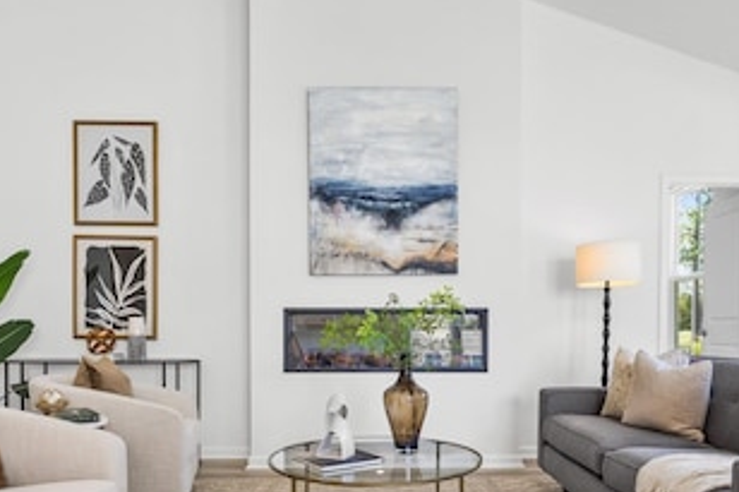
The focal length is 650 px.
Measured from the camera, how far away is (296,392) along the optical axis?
4.34m

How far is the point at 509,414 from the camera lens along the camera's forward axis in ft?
14.2

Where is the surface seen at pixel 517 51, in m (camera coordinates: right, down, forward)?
(1.01, -1.28, 4.67)

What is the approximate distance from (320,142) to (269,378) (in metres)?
1.62

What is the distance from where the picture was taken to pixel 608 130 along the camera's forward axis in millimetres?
4946

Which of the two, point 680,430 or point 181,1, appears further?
point 181,1

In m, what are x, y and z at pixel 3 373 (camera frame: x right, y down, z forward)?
(-2.59, 0.93, 4.60)

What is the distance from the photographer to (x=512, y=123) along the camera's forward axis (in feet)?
15.1

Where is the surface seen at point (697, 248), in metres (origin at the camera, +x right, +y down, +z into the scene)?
(2.73, 0.05, 5.42)

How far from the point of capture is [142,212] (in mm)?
4791

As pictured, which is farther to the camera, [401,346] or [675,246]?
[675,246]

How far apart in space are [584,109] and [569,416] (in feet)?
8.21

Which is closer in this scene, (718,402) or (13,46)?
(718,402)

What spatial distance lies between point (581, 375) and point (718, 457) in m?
2.40

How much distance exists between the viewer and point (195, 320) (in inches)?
185

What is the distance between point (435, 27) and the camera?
4701mm

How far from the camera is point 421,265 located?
175 inches

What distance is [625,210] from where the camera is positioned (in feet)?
15.9

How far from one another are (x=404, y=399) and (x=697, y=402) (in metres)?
1.51

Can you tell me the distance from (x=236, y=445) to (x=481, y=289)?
2.06m

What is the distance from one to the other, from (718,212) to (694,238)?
1.11 ft
